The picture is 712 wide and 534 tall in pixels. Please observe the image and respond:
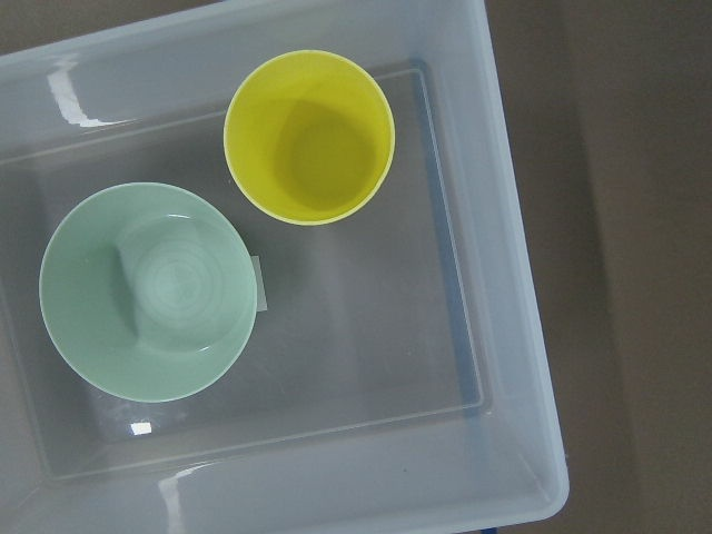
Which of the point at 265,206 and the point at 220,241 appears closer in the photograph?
the point at 265,206

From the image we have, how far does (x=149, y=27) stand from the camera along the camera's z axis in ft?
0.713

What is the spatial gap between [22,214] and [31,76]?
0.407 ft

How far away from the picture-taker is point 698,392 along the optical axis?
1.063 feet

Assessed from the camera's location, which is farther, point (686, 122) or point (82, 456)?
point (82, 456)

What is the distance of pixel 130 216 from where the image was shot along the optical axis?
0.319 m

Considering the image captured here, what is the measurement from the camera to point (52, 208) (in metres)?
0.329

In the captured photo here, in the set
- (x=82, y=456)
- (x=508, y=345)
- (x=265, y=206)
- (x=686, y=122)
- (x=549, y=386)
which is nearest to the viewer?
(x=549, y=386)

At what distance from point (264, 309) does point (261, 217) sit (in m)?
0.058

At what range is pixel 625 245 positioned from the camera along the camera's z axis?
1.037ft

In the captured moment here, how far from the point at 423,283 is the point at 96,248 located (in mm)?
203

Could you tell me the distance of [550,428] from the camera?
221mm

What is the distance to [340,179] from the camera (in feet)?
1.021

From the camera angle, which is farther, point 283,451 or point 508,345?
point 283,451

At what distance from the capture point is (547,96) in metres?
0.308

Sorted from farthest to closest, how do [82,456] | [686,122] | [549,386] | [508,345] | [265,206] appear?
1. [82,456]
2. [686,122]
3. [508,345]
4. [265,206]
5. [549,386]

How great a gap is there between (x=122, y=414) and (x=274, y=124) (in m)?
0.216

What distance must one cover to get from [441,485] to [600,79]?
0.820 feet

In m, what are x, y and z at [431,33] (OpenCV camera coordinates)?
(0.039, -0.123, 0.269)

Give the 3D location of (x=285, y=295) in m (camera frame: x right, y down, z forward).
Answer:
(-0.045, 0.017, 0.328)

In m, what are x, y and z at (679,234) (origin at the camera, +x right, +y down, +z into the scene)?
(0.197, -0.021, 0.314)

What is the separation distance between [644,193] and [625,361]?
105 millimetres

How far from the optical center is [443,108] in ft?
0.990
